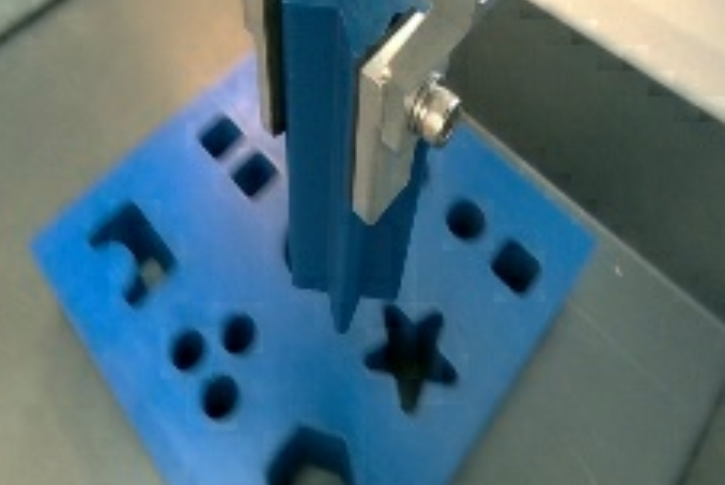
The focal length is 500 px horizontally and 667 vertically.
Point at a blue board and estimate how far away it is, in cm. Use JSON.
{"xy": [235, 380], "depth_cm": 24.9}
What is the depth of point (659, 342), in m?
0.304
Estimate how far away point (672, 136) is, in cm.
29.3
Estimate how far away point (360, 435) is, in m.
0.236
